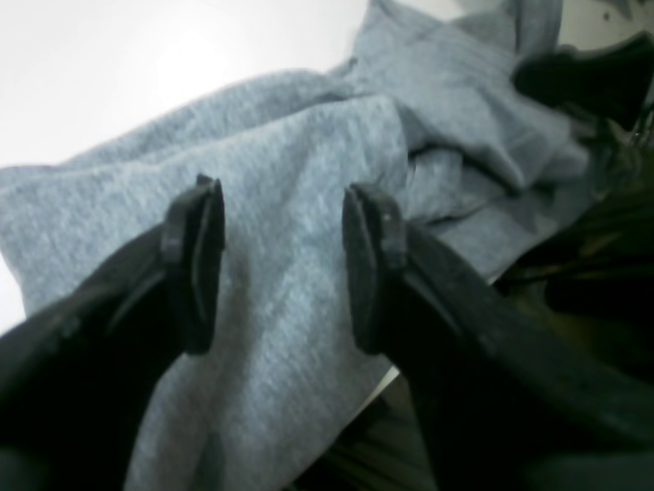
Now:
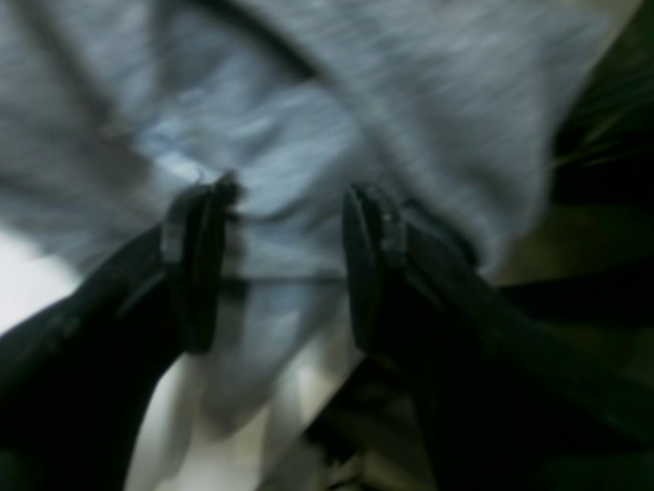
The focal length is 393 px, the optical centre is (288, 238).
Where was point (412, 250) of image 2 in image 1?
on the gripper
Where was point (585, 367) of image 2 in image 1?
on the gripper
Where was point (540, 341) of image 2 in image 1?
on the gripper
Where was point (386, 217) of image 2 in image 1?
on the gripper
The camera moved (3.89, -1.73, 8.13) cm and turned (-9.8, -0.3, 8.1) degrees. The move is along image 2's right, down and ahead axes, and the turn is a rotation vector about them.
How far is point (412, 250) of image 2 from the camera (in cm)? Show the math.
In image 1: it moves with the camera, so can't triangulate
Depth by eye ≈ 7.8 cm
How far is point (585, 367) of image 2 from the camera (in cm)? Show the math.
In image 1: it moves with the camera, so can't triangulate
Depth by eye ≈ 5.4 cm
